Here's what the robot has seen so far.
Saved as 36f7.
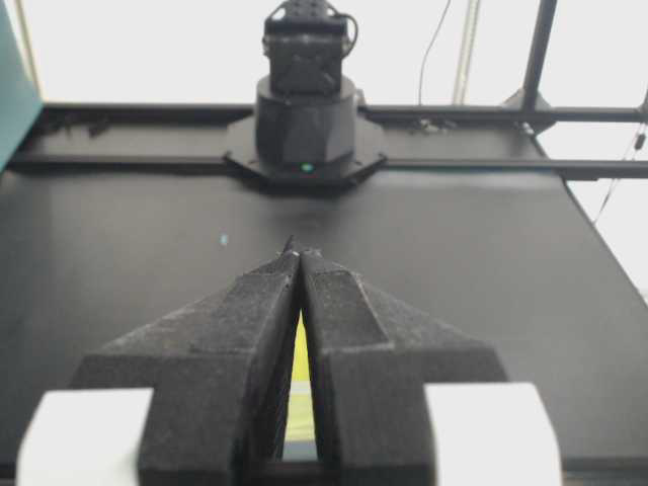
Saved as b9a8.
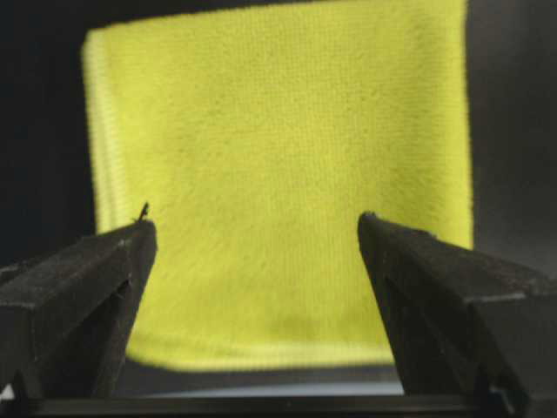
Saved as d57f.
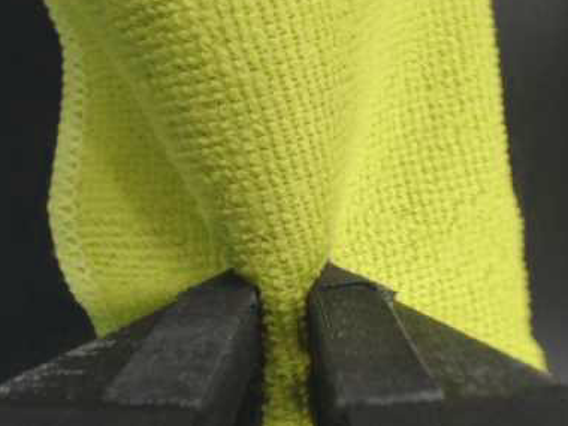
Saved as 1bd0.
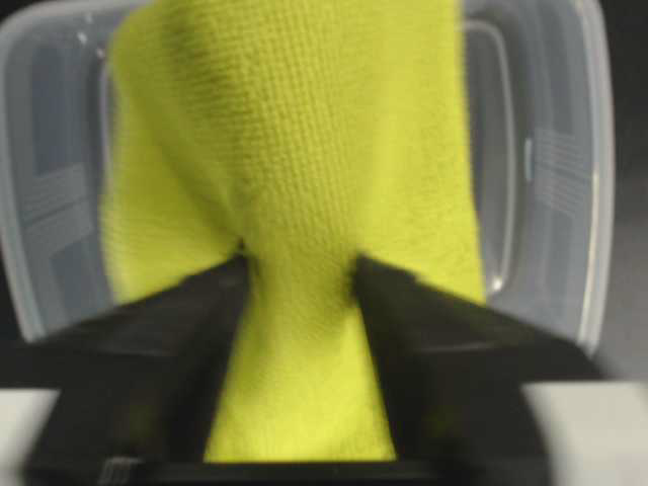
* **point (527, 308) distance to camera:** 296 millimeters
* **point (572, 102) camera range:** 269 millimeters
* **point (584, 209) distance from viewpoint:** 275 millimeters
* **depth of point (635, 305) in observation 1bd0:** 296 millimeters
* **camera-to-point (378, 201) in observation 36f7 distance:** 793 millimeters
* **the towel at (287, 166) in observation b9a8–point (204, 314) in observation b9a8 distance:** 75 millimeters
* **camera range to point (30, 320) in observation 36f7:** 588 millimeters
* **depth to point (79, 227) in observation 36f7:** 733 millimeters
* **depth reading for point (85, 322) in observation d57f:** 351 millimeters
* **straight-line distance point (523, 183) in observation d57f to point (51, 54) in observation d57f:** 173 millimeters
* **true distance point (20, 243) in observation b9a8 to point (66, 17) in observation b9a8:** 105 millimeters
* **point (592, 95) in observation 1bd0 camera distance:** 265 millimeters
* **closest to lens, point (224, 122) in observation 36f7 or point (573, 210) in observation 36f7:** point (573, 210) in observation 36f7
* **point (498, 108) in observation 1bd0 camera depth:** 282 millimeters
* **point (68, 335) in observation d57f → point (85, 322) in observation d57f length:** 9 millimeters
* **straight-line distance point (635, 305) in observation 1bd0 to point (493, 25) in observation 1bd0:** 143 millimeters
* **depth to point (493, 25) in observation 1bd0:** 275 millimeters
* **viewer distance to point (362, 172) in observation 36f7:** 833 millimeters
